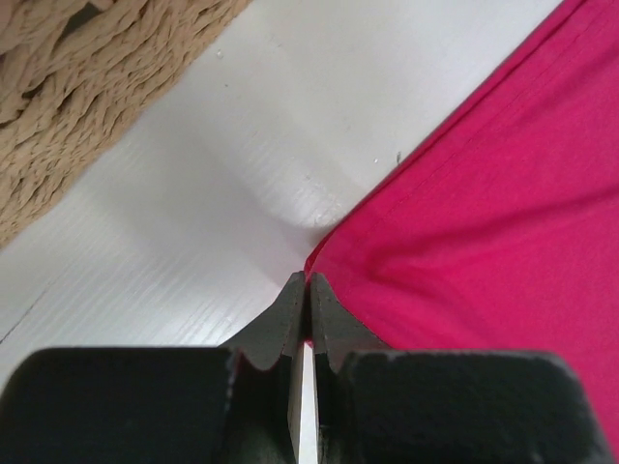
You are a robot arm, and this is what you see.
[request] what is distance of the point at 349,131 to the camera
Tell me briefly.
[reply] Approximately 0.198 m.
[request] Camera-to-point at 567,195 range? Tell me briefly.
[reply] Depth: 0.231 m.
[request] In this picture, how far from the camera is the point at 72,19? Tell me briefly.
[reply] Maybe 0.081 m.
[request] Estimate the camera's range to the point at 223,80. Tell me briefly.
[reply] Looks like 0.180 m.
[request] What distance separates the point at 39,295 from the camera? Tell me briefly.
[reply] 0.186 m, roughly.
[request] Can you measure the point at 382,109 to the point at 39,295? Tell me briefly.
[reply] ~0.196 m
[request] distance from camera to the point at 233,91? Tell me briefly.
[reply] 0.182 m.
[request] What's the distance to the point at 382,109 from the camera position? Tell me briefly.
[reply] Looks like 0.199 m.
